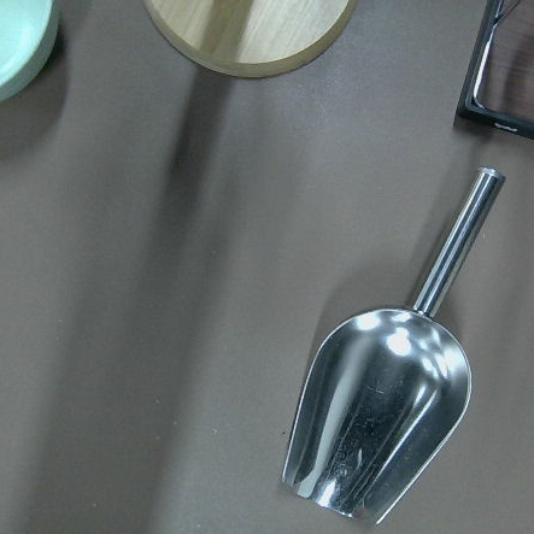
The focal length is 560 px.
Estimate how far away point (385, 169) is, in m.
0.377
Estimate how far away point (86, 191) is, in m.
0.368
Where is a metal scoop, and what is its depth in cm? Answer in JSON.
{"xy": [382, 409], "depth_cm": 35.4}
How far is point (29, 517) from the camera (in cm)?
36.7
